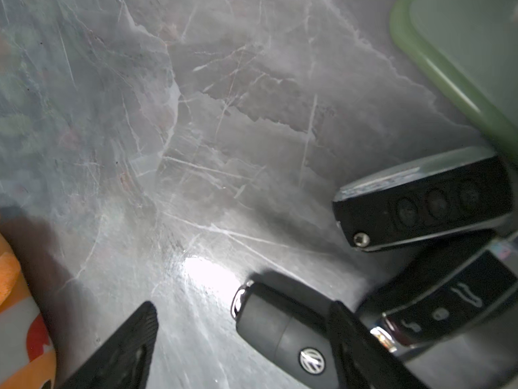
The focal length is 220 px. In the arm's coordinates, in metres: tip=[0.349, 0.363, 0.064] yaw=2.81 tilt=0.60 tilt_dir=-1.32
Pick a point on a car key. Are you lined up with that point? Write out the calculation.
Car key: pixel (281, 328)
Going straight down, the gripper lands at: (262, 275)
Gap right in the image: about 0.014 m
Gap up in the image: about -0.022 m
Image right, in the arm's axes = (cos(yaw), sin(yaw)) = (cos(2.81), sin(2.81)) = (-0.946, 0.326)
Image up, in the arm's axes = (-sin(yaw), cos(yaw)) = (-0.326, -0.946)
Move = gap right * image right + gap up * image up = 0.014 * (-0.946, 0.326) + (-0.022) * (-0.326, -0.946) = (-0.006, 0.025) m
Target = tip + move = (0.349, 0.363) + (-0.006, 0.025) = (0.343, 0.388) m
Length of the move = sqrt((-0.006)^2 + 0.025^2) = 0.026 m
Lined up (within 0.02 m)? 0.026 >= 0.02, so no
